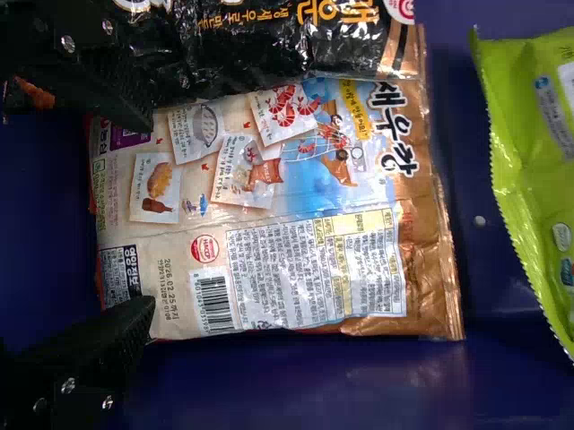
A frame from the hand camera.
From the camera, how far is the spot at pixel <343, 274>, in inches? Tell me briefly.
=> The spot at pixel <343, 274> sits 7.4 in from the camera.
Give me the range from the camera to the spot at pixel <553, 391>. (in inches) Tell me briefly.
=> The depth of the spot at pixel <553, 391> is 5.5 in.
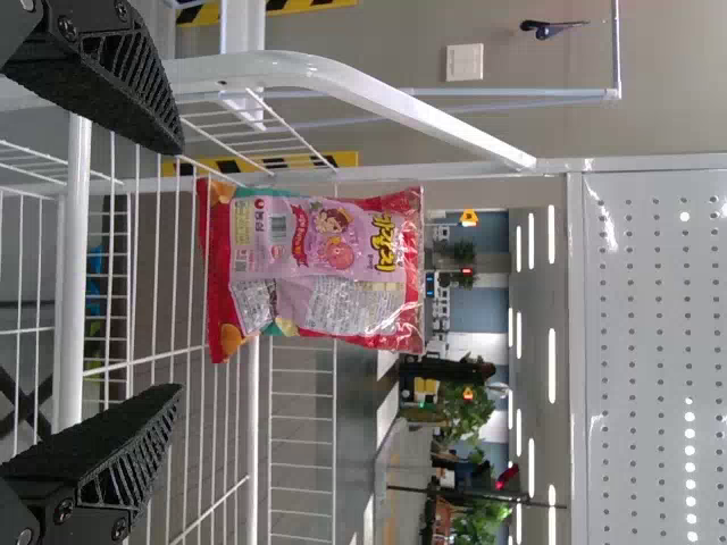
From the camera, how far is the spot at pixel <326, 294>, in inches? Tell me briefly.
=> The spot at pixel <326, 294> sits 16.6 in from the camera.
Give me the range from the camera to the spot at pixel <326, 153>. (in inches) Tell me briefly.
=> The depth of the spot at pixel <326, 153> is 61.7 in.
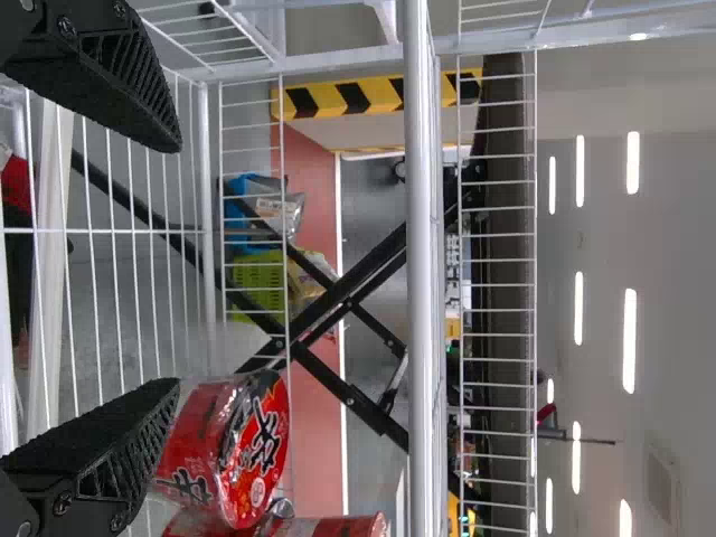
From the camera, how far is the spot at pixel <451, 50>, in inches? Tell me briefly.
=> The spot at pixel <451, 50> sits 17.4 in from the camera.
Give me the range from the camera to the spot at pixel <549, 71>. (in inches) Tell me briefly.
=> The depth of the spot at pixel <549, 71> is 53.0 in.
